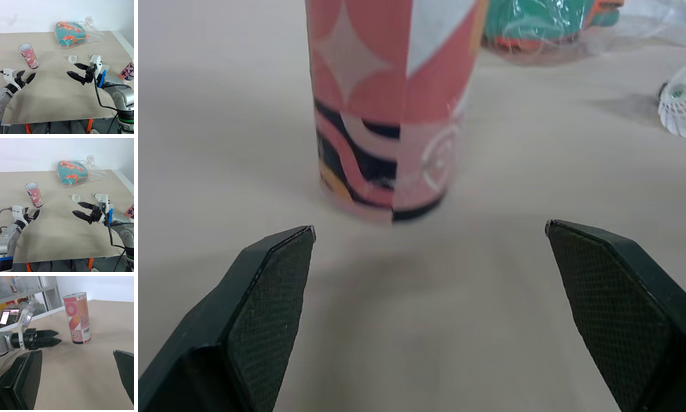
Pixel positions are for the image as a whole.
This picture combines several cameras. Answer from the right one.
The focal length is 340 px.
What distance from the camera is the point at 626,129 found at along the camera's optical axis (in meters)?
0.254

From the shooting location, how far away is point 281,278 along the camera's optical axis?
7.7 cm

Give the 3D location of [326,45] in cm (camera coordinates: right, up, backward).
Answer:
(-3.0, 5.5, -11.4)

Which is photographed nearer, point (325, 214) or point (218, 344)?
point (218, 344)

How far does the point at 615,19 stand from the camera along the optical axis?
42.3 cm

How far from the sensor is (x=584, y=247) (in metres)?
0.084

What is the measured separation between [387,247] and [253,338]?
74 millimetres

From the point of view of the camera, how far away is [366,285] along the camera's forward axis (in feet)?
0.379

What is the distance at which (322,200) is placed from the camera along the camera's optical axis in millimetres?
148

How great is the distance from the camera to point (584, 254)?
0.275 feet

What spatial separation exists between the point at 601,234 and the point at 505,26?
1.051 feet

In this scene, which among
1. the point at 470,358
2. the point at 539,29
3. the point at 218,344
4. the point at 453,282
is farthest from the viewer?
the point at 539,29

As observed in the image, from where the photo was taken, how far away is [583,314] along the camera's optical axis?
0.275ft

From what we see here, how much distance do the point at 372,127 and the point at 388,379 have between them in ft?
0.274

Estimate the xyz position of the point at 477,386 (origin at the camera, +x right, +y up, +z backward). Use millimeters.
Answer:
(17, -48, -89)

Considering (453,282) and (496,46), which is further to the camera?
(496,46)

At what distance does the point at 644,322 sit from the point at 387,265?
83mm

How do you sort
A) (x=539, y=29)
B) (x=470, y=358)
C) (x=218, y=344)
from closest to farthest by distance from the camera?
(x=218, y=344) < (x=470, y=358) < (x=539, y=29)

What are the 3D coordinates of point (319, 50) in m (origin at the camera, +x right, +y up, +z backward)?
(-0.033, 0.055, -0.118)

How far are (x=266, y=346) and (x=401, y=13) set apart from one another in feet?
0.310

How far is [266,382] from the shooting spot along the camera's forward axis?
0.220 ft

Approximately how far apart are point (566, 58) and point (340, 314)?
39.3 centimetres

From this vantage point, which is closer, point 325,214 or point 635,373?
point 635,373
